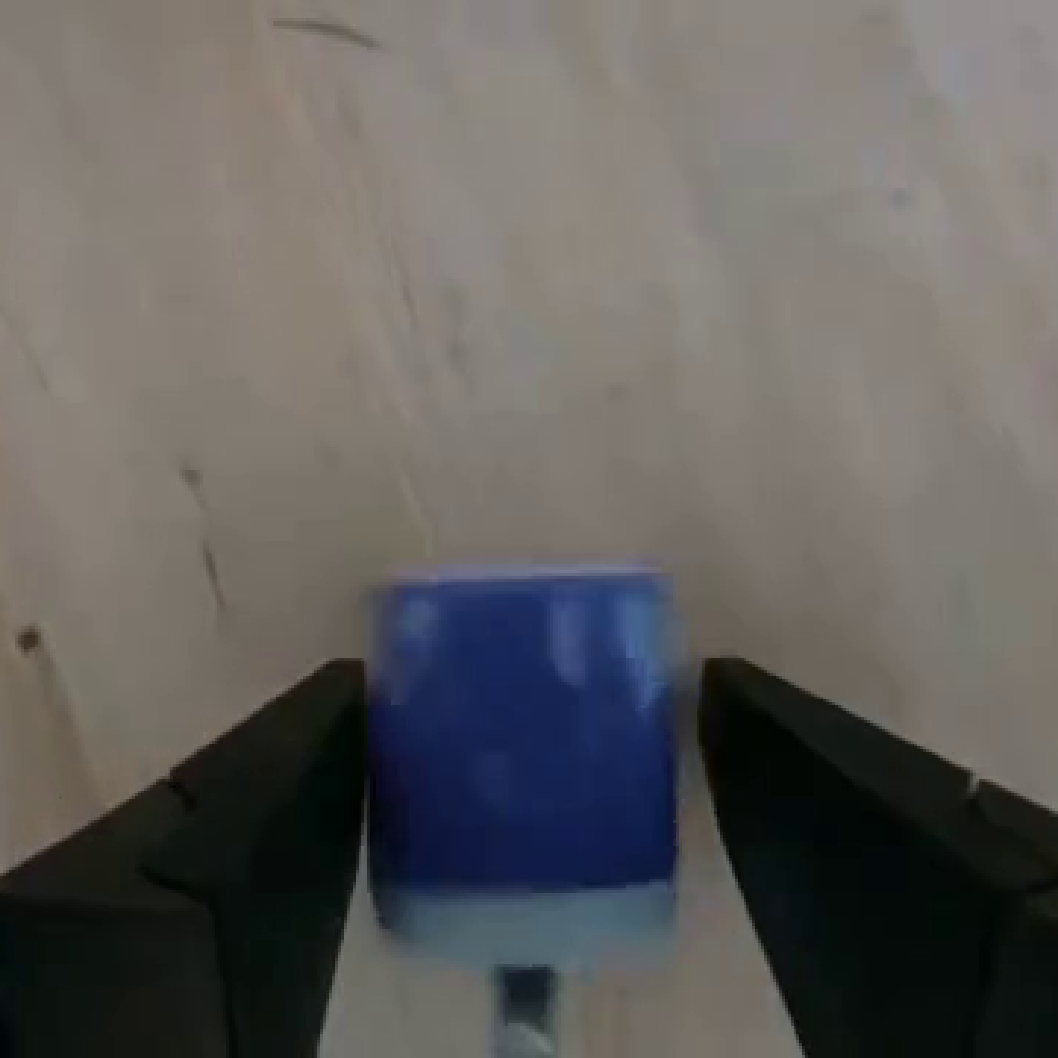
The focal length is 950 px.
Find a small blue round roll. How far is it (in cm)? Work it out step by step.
Pixel: (518, 733)
Edge pixels: (517, 571), (526, 962)
Apparent size = sqrt((526 - 517)**2 + (962 - 571)**2) = 391 px
Real size ~ 3.5 cm
Distance from the camera = focal length * real size / apparent size = 950 * 3.5 / 391 = 8.5 cm
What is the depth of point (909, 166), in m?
0.111
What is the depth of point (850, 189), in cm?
11.1
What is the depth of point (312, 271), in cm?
11.5
